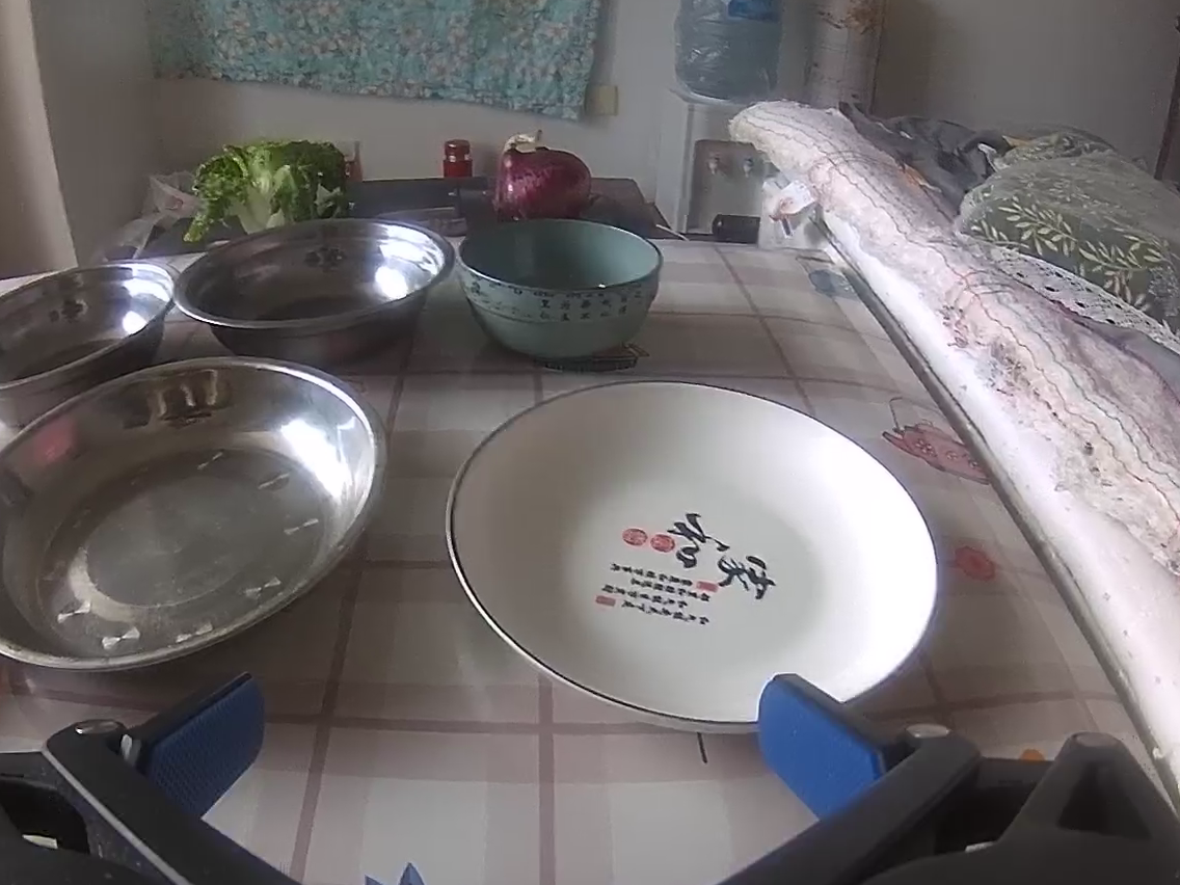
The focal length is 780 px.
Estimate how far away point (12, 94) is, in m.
1.305
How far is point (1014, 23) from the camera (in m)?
1.559
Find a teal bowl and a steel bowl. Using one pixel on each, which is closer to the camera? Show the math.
Teal bowl: pixel (517, 295), depth: about 37.8 cm
Steel bowl: pixel (177, 501), depth: about 32.7 cm
Depths: 32.7 < 37.8
Closer to the camera: steel bowl
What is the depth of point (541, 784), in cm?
22.6
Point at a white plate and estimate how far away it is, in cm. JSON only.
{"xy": [667, 543], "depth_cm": 29.9}
